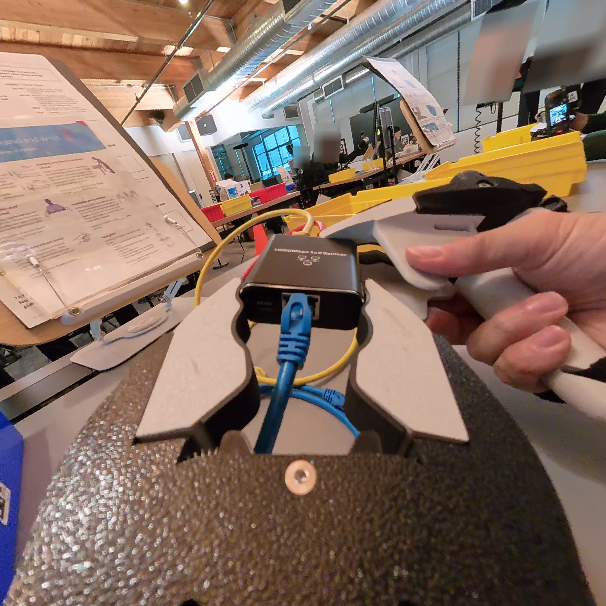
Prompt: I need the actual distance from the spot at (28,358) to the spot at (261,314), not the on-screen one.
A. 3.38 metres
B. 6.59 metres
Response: A.

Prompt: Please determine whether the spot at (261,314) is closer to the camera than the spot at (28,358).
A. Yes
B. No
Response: A.

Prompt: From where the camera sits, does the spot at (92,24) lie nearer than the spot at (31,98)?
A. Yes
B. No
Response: B.

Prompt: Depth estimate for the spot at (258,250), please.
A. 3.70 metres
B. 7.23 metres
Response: A.

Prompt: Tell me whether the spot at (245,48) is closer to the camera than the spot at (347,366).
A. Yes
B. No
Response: B.

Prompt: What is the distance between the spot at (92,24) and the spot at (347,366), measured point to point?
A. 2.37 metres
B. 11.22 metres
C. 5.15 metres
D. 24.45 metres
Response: C.

